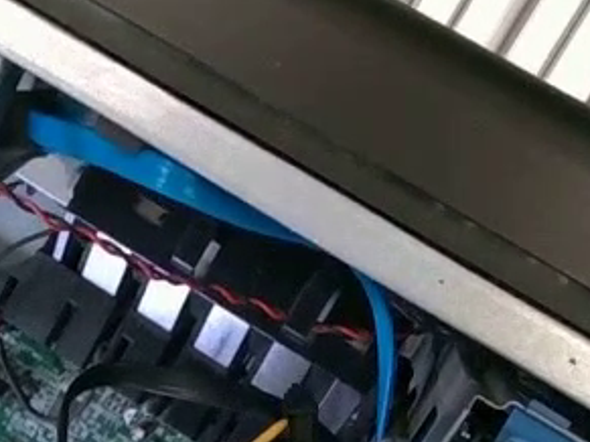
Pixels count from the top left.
Between the point at (116, 382) and the point at (436, 35), the one that lies farther from the camera is the point at (116, 382).
Seen from the camera, the point at (467, 440) lies at a depth of 177 mm.
The point at (335, 94) is at a depth of 156 mm.
The point at (572, 374) and the point at (217, 13) are 97 mm apart.
From where the picture was taken, the point at (185, 157) is about 161 mm away.
Judging by eye, the point at (217, 13) is 159 mm from the camera.
